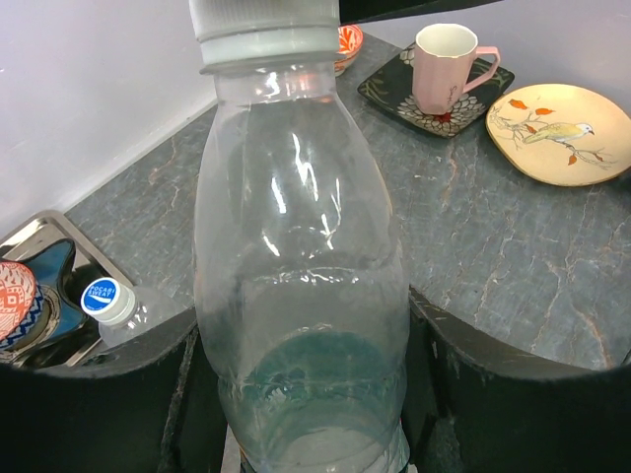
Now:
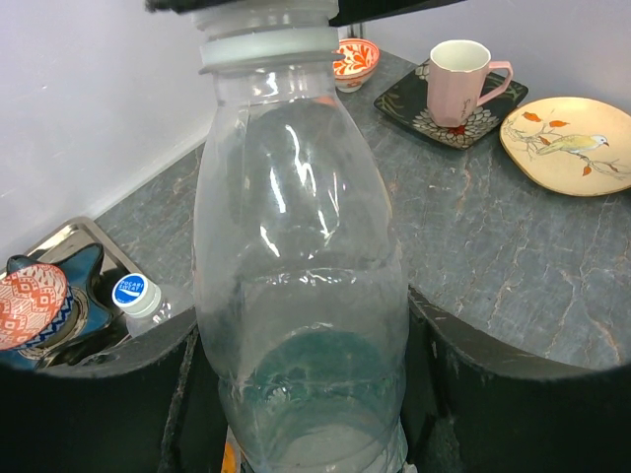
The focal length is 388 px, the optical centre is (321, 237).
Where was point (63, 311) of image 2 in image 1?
[32, 313]
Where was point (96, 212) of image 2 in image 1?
[65, 205]
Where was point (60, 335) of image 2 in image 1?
[30, 337]
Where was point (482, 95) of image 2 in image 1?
[468, 81]
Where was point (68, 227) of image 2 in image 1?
[36, 221]
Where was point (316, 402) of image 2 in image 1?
moved
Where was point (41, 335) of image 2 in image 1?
[9, 339]
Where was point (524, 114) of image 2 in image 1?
[510, 101]
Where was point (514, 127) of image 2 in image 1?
[500, 115]
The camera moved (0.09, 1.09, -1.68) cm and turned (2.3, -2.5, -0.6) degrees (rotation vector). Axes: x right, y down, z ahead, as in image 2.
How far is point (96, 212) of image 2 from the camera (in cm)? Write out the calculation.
Same point in image 1: (65, 205)
Lens distortion: small
With the camera's turn undone = (65, 205) rotated by (-2.3, 2.5, 0.6) degrees = (90, 219)
Shift in y = 219 - 212 = 7 px, too small to triangulate
Estimated depth: about 64.8 cm
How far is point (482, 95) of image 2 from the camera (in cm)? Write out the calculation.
Same point in image 1: (468, 81)
Lens distortion: small
With the camera's turn undone = (468, 81) rotated by (-2.3, 2.5, 0.6) degrees = (487, 98)
Shift in x = 487 - 482 = 5 px, too small to triangulate
Estimated depth: about 63.0 cm
